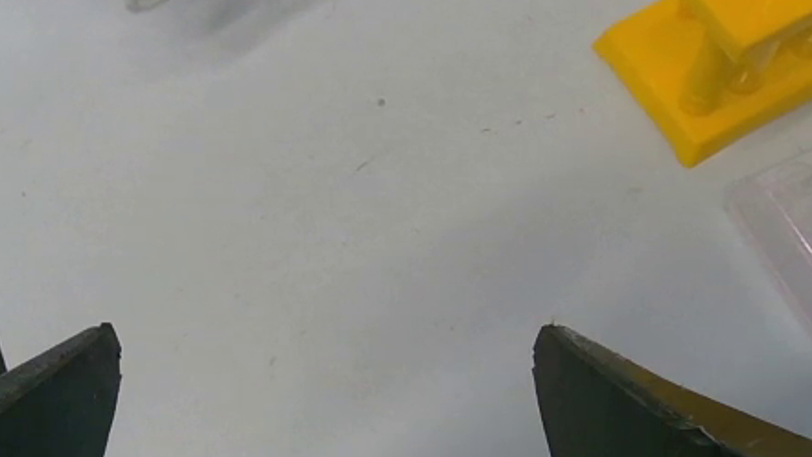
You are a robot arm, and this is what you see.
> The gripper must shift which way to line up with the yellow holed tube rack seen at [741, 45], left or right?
Right
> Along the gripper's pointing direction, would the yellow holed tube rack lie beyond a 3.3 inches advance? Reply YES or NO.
YES
